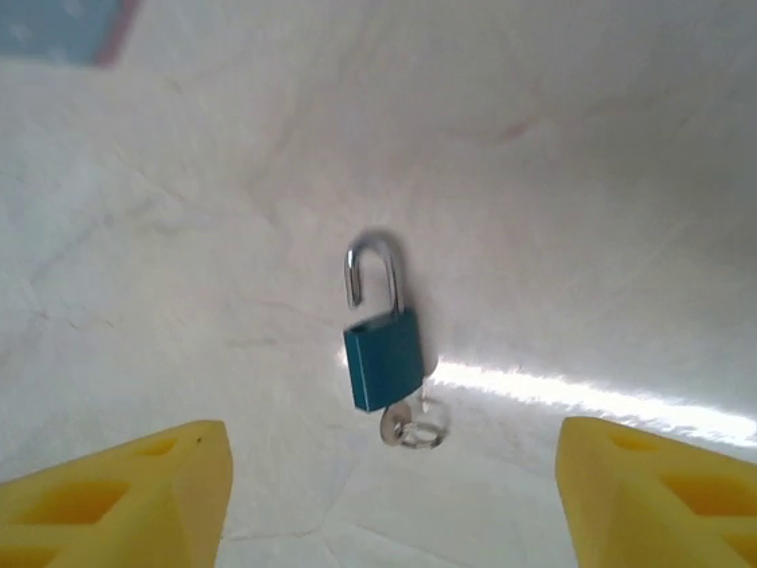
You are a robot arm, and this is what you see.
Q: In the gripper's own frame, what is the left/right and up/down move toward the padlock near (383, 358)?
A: 0.2 centimeters to the left, 2.7 centimeters down
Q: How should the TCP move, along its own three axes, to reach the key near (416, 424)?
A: 0.9 centimeters to the right, 5.9 centimeters down, 6.4 centimeters forward
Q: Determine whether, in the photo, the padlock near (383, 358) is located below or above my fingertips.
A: above
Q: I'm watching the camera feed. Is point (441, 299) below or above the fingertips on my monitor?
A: above
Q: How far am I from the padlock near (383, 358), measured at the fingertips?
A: 6.4 centimeters
